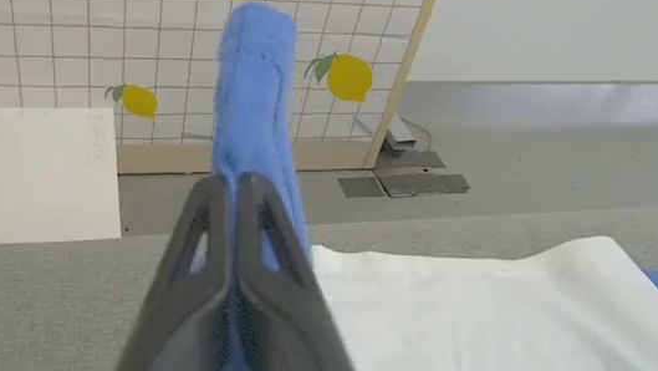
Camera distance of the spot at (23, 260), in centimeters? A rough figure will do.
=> 42 centimeters
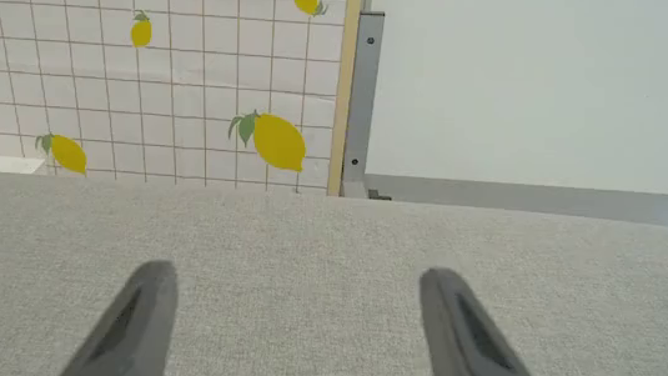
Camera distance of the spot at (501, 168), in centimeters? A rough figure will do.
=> 117 centimeters
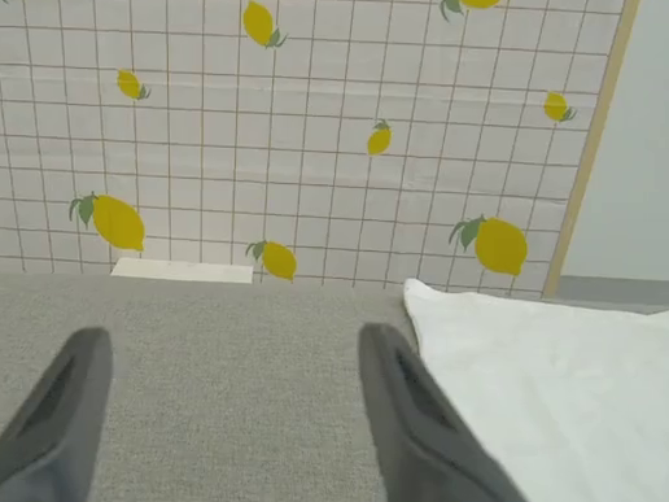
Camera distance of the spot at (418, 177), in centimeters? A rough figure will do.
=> 99 centimeters
